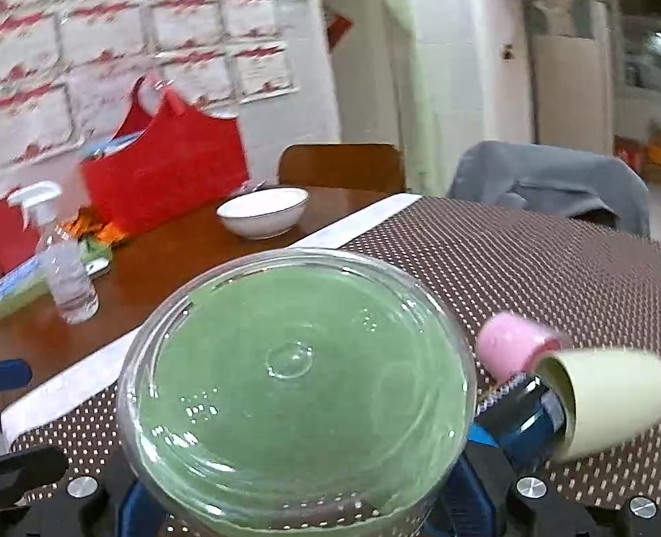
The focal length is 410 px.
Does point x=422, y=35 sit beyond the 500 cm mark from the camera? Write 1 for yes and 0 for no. 0
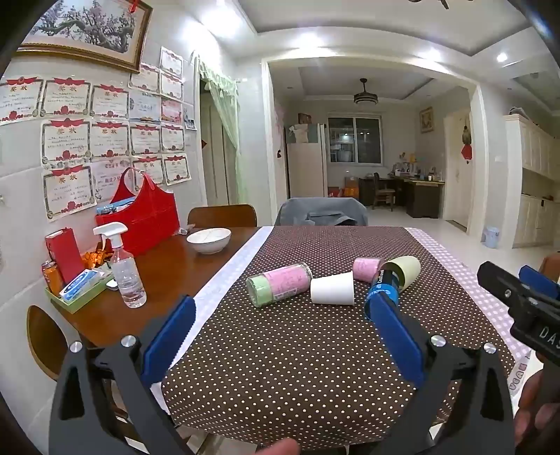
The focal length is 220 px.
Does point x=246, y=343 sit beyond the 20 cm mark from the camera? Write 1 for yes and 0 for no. 1
